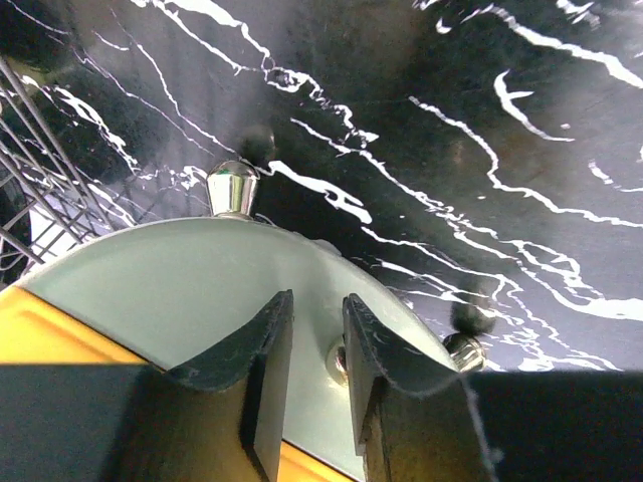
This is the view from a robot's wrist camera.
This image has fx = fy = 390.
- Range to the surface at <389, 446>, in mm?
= 61
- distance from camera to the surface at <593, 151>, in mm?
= 106
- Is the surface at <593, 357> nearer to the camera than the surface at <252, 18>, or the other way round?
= surface at <252, 18>
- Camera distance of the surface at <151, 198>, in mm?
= 268
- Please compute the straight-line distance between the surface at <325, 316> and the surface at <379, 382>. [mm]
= 86
